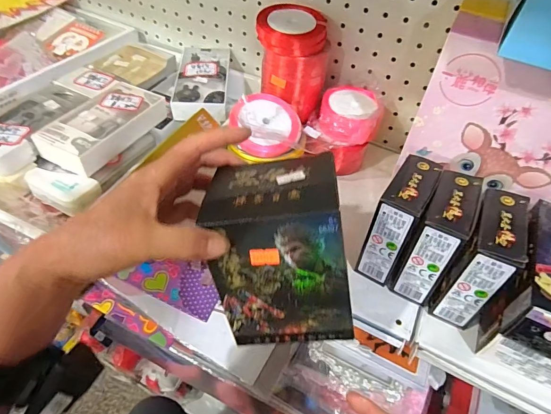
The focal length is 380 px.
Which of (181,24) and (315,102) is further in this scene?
(181,24)

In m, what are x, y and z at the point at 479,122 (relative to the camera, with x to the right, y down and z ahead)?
(0.194, -0.081, 0.360)

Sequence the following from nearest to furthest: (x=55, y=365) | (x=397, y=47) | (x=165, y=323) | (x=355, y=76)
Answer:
1. (x=55, y=365)
2. (x=397, y=47)
3. (x=355, y=76)
4. (x=165, y=323)

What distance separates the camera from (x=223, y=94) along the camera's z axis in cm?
50.2

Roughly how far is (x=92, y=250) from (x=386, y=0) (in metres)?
0.42

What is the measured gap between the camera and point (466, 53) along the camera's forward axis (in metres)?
0.33

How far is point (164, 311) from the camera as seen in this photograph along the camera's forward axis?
25.03 inches

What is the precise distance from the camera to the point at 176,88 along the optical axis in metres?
0.52

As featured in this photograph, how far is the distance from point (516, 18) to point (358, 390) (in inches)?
20.72

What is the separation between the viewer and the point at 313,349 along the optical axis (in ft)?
2.05

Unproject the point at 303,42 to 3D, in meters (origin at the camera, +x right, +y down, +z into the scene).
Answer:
(0.034, -0.203, 0.457)

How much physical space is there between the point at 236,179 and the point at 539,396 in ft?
1.07

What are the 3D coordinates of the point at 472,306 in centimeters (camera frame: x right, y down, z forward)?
(17.7, 8.8, 34.9)

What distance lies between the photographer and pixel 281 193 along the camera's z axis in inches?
10.81

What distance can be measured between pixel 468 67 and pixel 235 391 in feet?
1.85

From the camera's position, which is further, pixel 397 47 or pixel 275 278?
pixel 397 47

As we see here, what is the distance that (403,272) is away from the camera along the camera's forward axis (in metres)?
0.37

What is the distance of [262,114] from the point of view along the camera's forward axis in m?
0.46

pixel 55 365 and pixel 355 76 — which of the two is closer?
pixel 55 365

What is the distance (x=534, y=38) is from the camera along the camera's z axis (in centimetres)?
27.2

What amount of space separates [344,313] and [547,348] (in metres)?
0.16

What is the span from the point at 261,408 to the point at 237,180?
45.4 cm

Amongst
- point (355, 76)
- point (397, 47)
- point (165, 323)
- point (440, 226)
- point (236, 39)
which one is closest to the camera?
point (440, 226)
